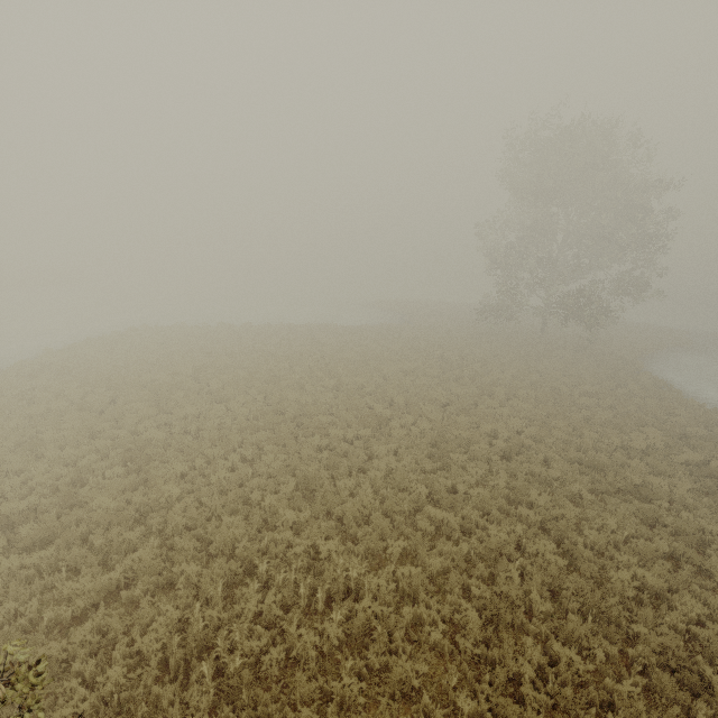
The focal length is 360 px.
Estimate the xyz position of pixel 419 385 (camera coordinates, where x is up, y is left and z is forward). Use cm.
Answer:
(-147, -335, 2002)

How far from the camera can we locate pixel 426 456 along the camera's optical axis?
44.5ft

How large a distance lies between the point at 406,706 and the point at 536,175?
31.1m

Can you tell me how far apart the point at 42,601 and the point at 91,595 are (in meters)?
1.19

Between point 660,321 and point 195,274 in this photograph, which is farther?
point 195,274

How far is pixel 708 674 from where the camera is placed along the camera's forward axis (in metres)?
6.44

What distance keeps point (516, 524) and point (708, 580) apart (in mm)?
4278

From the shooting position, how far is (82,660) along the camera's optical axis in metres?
6.45

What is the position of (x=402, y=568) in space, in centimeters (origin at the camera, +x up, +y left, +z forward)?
(-482, -100, 827)

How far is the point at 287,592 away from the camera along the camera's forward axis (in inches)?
307

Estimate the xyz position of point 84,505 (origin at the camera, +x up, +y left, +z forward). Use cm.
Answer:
(-421, 789, 1032)

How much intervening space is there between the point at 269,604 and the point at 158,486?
5.21 meters

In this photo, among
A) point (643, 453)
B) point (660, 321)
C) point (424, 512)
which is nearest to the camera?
point (424, 512)

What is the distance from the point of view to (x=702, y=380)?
2522 centimetres

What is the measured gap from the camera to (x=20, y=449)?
1240 cm

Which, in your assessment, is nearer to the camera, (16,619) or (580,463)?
(16,619)

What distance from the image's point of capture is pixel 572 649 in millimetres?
6562

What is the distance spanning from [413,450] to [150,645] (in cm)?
947

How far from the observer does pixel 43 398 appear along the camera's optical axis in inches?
616

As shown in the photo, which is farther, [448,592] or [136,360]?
[136,360]

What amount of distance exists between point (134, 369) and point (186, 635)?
16.1 metres

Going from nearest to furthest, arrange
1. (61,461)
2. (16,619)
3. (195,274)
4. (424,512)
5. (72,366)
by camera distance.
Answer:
(16,619) < (424,512) < (61,461) < (72,366) < (195,274)
